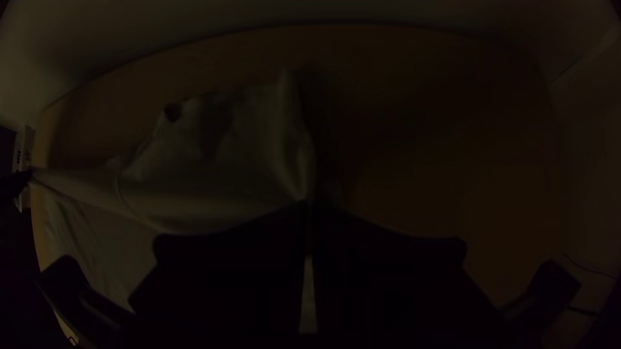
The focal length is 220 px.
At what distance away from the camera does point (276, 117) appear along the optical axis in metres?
0.151

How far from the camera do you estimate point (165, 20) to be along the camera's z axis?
0.196 meters

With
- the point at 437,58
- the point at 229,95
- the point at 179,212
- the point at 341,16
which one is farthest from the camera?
the point at 341,16

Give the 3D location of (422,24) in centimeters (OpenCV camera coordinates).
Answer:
(14.1, -15.5, 22.1)

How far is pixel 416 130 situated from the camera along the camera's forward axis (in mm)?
173

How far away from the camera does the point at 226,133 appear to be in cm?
15.4

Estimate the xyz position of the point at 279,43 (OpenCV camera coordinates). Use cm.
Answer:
(-3.0, -10.3, 20.1)

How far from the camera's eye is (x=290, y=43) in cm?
20.0

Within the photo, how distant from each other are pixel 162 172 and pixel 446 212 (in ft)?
0.777

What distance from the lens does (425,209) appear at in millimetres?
159

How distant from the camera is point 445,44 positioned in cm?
19.0

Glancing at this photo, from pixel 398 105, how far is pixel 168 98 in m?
0.230

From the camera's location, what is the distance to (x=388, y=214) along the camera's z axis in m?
0.161

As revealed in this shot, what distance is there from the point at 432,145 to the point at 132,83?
34.9cm

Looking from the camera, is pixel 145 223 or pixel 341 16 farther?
pixel 341 16

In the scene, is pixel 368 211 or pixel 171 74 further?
pixel 171 74

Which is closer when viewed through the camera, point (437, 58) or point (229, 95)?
point (229, 95)

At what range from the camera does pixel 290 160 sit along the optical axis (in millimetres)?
142

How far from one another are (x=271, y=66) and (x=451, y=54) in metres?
0.188

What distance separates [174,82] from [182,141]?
0.323 ft

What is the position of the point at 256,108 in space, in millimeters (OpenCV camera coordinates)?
(-38, -28, 156)

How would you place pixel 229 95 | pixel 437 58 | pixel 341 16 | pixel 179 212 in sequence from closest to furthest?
pixel 179 212, pixel 229 95, pixel 437 58, pixel 341 16

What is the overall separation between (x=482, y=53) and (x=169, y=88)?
36.0 centimetres
